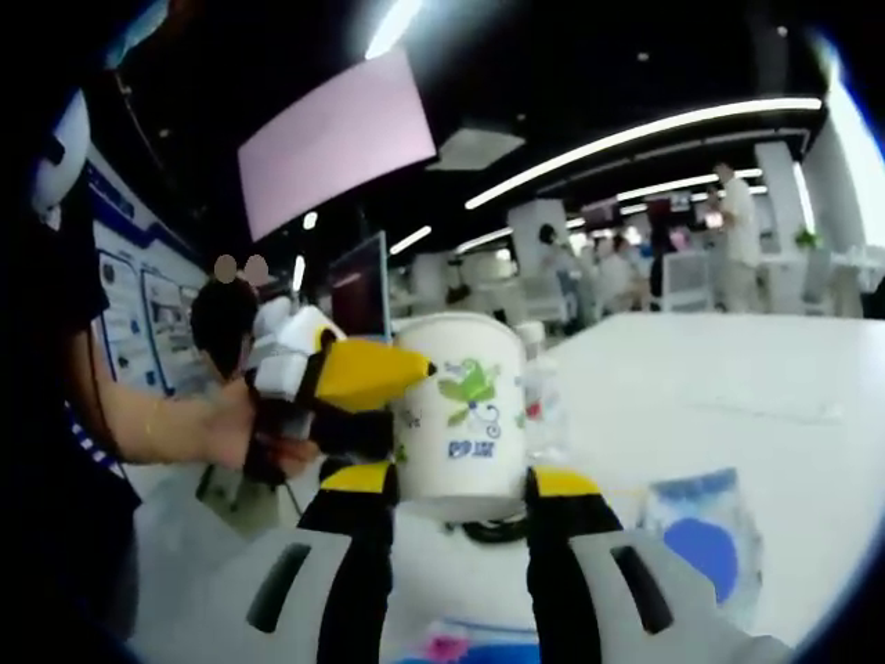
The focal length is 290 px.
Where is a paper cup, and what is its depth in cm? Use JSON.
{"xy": [459, 425], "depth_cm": 9.8}
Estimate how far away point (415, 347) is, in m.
0.113
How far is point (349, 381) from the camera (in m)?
0.109
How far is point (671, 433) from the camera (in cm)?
30.3
